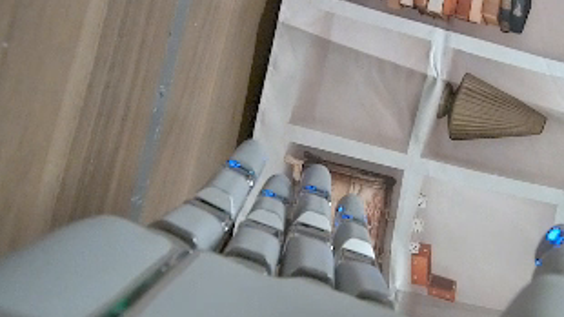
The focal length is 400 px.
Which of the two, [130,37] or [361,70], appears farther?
[361,70]

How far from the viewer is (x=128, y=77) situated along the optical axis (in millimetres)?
230

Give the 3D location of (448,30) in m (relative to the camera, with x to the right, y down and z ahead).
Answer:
(0.203, -0.144, 0.464)

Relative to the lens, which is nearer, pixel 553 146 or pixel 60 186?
pixel 60 186

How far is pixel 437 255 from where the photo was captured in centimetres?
44.7

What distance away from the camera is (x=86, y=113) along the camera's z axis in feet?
0.664

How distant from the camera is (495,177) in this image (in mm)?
452

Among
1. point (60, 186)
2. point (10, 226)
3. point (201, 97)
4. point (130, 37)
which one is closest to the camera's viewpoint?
point (10, 226)

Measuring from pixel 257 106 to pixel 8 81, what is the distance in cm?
33.1

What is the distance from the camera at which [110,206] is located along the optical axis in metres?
0.239

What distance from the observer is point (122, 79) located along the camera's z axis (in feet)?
0.739

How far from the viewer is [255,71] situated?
18.75 inches

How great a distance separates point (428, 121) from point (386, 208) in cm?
11.0

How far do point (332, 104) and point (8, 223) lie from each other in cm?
34.8

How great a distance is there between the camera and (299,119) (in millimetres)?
472

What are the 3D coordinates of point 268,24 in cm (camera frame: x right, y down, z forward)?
(-1.0, -13.8, 47.5)

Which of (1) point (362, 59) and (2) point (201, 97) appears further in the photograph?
(1) point (362, 59)

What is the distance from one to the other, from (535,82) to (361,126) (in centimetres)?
22.3

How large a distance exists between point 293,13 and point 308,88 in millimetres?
79

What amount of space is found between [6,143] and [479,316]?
0.447 m

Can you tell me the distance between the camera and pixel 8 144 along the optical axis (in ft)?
0.534

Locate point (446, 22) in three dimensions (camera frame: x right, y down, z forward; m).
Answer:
(0.201, -0.153, 0.466)

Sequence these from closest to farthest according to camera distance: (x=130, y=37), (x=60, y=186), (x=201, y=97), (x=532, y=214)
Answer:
(x=60, y=186) → (x=130, y=37) → (x=201, y=97) → (x=532, y=214)
